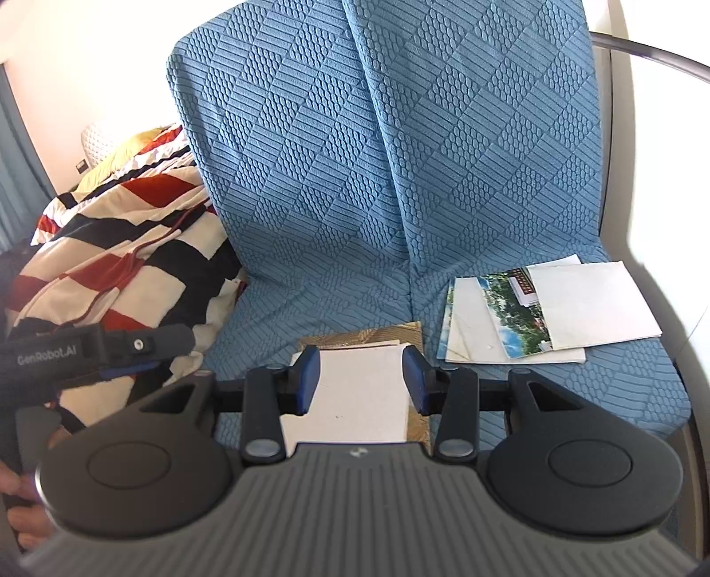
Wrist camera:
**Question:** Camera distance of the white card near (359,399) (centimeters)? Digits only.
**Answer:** 37.9

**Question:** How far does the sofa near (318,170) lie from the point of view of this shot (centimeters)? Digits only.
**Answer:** 48.9

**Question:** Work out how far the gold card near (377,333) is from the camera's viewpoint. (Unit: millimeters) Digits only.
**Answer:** 456

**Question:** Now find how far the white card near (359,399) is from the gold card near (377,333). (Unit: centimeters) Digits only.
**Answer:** 10.7

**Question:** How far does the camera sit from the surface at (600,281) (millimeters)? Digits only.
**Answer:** 405

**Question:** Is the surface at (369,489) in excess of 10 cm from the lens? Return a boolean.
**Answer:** False

